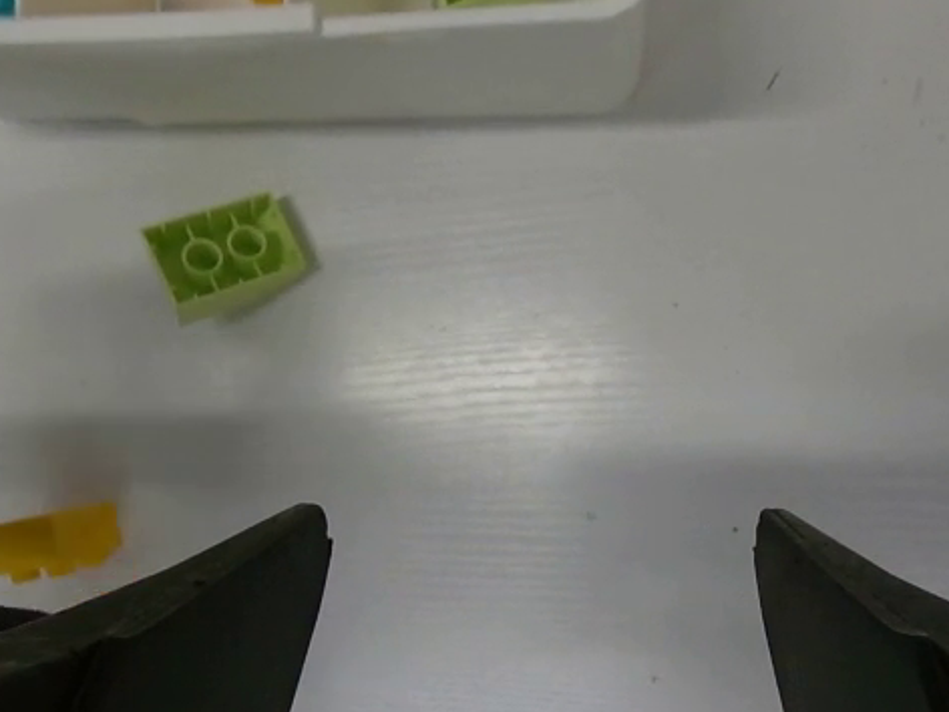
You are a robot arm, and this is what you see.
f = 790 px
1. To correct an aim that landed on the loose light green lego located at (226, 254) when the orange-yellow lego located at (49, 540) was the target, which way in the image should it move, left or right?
left
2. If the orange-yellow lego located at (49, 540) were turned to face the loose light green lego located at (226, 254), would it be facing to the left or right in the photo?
right
